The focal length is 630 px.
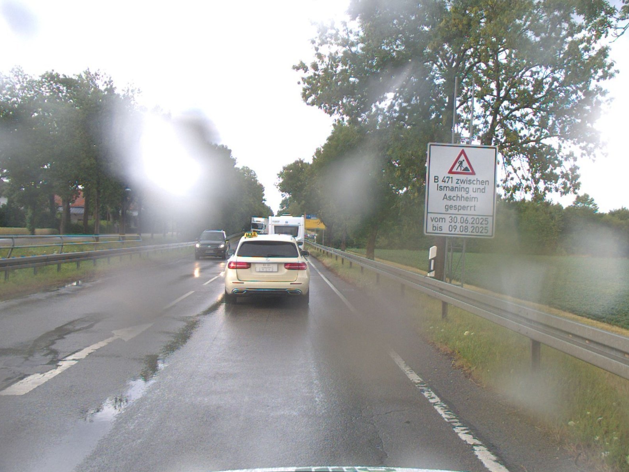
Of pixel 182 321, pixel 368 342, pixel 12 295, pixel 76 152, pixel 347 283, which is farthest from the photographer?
pixel 76 152

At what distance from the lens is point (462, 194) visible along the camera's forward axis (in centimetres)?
1798

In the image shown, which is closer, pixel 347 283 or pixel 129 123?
pixel 347 283

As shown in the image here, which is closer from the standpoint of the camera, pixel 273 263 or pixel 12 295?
pixel 273 263

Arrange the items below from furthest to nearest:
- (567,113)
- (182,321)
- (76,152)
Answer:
1. (76,152)
2. (567,113)
3. (182,321)

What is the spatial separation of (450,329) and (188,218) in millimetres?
64281

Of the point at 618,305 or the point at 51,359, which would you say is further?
the point at 618,305

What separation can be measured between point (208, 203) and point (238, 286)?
198ft

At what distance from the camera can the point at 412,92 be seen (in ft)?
69.9

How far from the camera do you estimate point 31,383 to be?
20.9 ft

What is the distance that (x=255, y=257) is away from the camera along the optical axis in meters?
12.9

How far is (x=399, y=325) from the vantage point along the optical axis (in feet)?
35.6

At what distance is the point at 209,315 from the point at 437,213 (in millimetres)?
8456

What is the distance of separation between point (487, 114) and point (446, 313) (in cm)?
1329

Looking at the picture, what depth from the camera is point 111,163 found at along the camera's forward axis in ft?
161

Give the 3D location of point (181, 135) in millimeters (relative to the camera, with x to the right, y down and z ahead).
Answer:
(-13249, -9544, 63097)

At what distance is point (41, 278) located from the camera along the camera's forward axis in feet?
60.6

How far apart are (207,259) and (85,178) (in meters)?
14.6

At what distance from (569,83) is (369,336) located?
1240cm

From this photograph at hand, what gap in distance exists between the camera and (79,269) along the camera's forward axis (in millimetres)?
22468

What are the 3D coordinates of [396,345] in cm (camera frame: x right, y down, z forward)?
(112, 143, 868)

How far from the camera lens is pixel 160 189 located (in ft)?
212

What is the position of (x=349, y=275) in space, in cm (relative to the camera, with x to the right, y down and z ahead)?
(120, 130, 2182)
